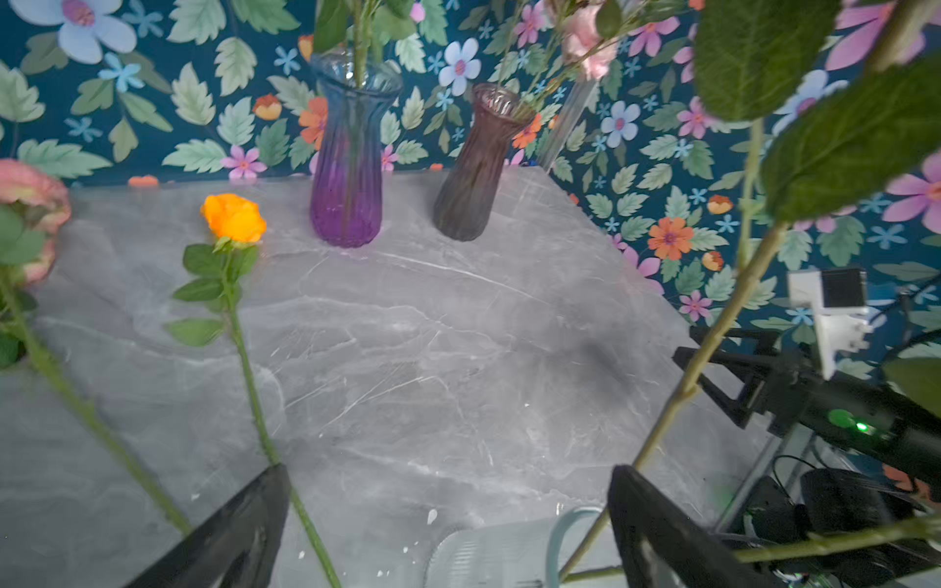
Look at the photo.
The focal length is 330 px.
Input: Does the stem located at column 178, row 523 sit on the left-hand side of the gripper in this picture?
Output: Yes.
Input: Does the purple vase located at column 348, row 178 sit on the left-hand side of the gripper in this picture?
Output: Yes.
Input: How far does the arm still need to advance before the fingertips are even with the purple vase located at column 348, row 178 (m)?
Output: Around 0.385 m.
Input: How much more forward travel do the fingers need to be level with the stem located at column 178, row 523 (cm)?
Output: Around 10.5 cm.
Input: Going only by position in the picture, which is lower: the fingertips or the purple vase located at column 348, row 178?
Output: The fingertips.
